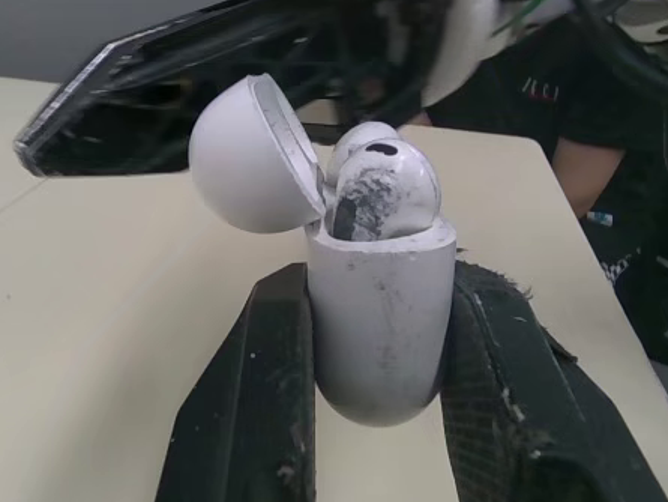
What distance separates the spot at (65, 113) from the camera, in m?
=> 0.10 m.
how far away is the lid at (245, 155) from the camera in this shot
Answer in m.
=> 0.08 m.
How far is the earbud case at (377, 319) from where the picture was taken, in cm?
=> 8 cm.
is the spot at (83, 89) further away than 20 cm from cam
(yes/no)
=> No.
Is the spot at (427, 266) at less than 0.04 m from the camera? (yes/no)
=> No.
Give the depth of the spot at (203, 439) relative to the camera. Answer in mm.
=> 62 mm.
